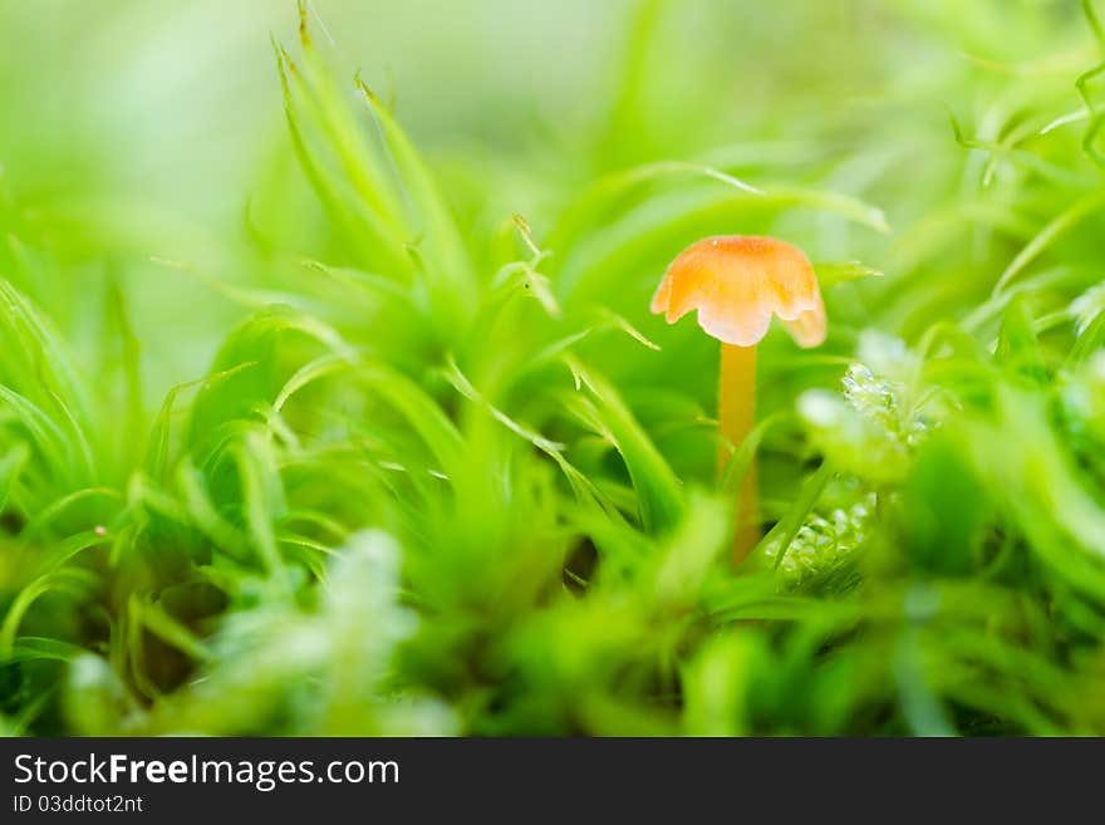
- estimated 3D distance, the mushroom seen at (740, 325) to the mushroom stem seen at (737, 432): 0.8 cm
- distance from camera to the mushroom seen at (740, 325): 10.6 cm
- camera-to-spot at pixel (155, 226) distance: 14.2 cm
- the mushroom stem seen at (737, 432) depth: 11.1 cm
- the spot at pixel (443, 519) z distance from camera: 10.1 cm
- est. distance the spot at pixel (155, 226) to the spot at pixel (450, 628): 6.3 cm
